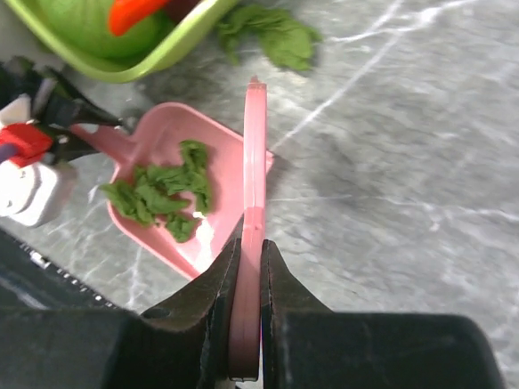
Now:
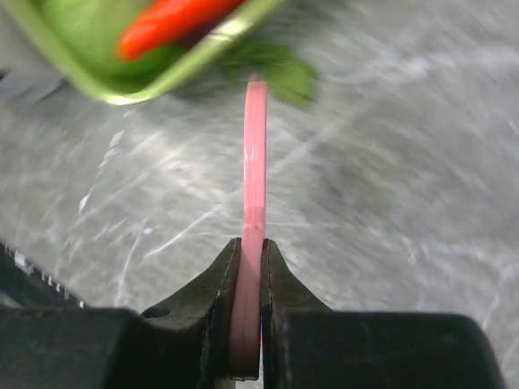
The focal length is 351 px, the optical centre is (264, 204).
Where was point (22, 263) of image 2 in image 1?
[38, 261]
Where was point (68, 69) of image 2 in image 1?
[62, 52]
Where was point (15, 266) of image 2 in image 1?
[31, 262]
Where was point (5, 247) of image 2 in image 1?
[21, 244]
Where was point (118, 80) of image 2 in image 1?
[114, 60]
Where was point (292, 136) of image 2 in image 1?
[297, 105]
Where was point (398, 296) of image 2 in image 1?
[423, 268]
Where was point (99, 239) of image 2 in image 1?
[110, 229]
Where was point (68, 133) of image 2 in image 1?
hidden
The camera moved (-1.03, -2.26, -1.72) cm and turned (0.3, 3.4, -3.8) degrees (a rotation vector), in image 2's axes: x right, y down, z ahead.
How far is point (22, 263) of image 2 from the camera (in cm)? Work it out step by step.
In image 1: (38, 261)
Lens distortion: small
Without the rotation = (38, 261) rotated by (-0.3, -3.4, 3.8) degrees = (4, 249)
Disparity in x = 4 - 22 = -18 px
Pixels from centre = 4 - 264 = -260 px
Depth = (focal length · move right - pixels from centre · move ahead) / disparity = (351 · (-1.03) - (-260) · (-1.72)) / (-18) = (-361.53 - 447.2) / (-18) = -808.73 / (-18) = 44.9 cm
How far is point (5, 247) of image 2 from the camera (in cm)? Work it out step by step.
In image 1: (21, 244)
Lens distortion: small
Without the rotation = (21, 244) rotated by (-0.3, -3.4, 3.8) degrees = (-14, 230)
Disparity in x = -14 - 5 = -19 px
Pixels from centre = -14 - 264 = -278 px
Depth = (focal length · move right - pixels from centre · move ahead) / disparity = (351 · (-1.03) - (-278) · (-1.72)) / (-19) = (-361.53 - 478.16) / (-19) = -839.69 / (-19) = 44.2 cm
